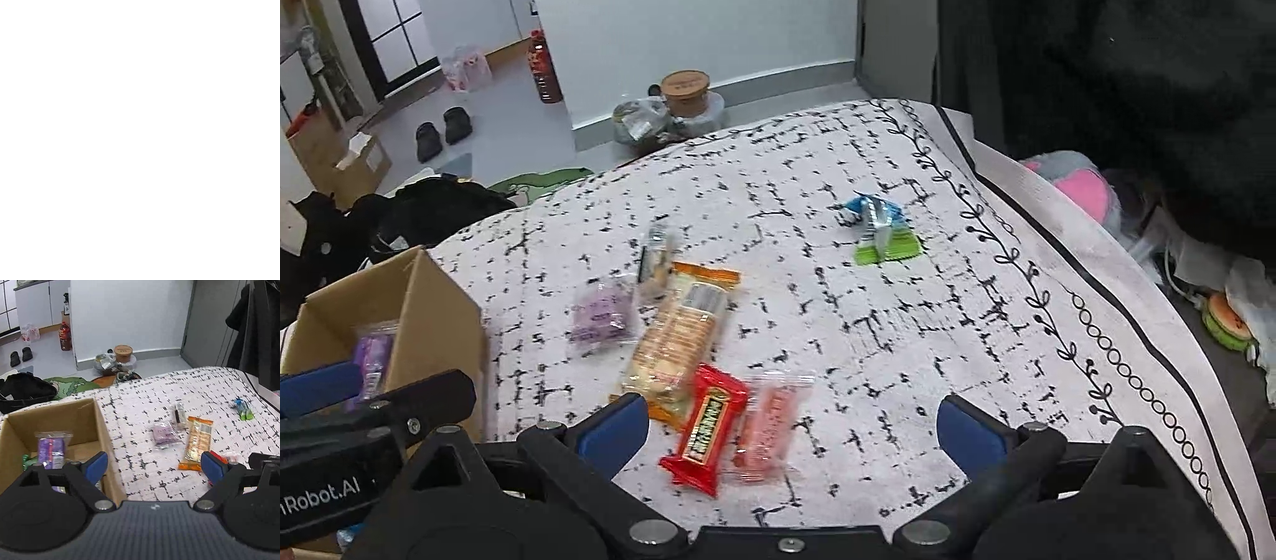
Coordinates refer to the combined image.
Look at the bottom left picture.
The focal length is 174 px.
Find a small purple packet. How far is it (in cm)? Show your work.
Pixel: (163, 434)
Opposite edges: (152, 435), (175, 431)
Size in the image = sqrt((175 - 152)**2 + (435 - 431)**2) = 23 px
True size ~ 4.0 cm
Distance from the camera = focal length * true size / size in the image = 174 * 4.0 / 23 = 30.3 cm
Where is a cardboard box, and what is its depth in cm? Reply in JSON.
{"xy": [101, 420], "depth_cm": 22.9}
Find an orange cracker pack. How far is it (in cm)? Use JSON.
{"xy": [197, 441], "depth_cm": 28.8}
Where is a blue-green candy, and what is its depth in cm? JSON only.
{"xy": [244, 409], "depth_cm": 35.1}
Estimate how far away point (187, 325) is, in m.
1.37
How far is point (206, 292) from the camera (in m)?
1.03
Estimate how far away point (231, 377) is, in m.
0.45
